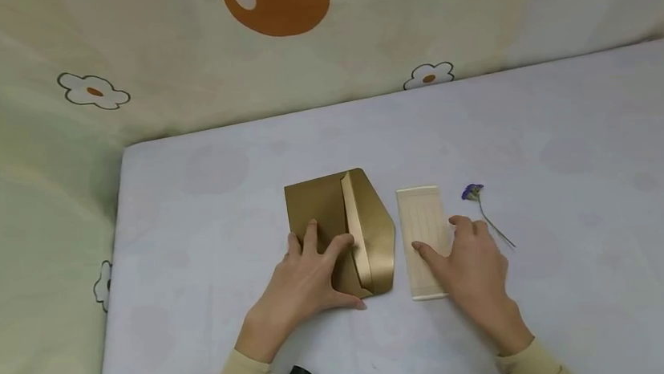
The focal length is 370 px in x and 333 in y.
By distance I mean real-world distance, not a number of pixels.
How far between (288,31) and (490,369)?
561mm

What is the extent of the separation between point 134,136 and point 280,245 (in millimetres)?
383

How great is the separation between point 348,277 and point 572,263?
299 millimetres

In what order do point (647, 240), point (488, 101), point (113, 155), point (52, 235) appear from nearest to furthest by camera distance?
point (647, 240) < point (52, 235) < point (488, 101) < point (113, 155)

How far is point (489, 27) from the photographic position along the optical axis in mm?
560

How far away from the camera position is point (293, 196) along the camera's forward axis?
23.88 inches

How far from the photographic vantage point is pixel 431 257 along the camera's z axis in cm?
45.6

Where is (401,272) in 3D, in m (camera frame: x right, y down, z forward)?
(0.100, 0.136, 0.519)

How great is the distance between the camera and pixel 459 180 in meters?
0.560

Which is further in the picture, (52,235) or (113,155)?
(113,155)

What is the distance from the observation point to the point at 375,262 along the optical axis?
531mm

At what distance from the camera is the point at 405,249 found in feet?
1.743

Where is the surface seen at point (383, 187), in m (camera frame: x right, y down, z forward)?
(0.081, 0.002, 0.580)

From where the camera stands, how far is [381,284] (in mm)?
514

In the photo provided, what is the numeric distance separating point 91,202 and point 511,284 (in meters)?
0.647

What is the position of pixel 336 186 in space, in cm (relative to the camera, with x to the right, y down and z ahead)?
(0.8, 0.0, 58.9)

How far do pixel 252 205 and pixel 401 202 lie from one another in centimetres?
24.0

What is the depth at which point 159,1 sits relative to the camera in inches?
19.13

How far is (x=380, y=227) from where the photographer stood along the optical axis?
21.49 inches

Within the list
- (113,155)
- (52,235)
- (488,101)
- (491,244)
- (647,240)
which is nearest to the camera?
(491,244)

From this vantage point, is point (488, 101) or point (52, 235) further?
point (488, 101)

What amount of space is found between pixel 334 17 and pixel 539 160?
0.375m

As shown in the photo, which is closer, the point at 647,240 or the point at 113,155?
the point at 647,240
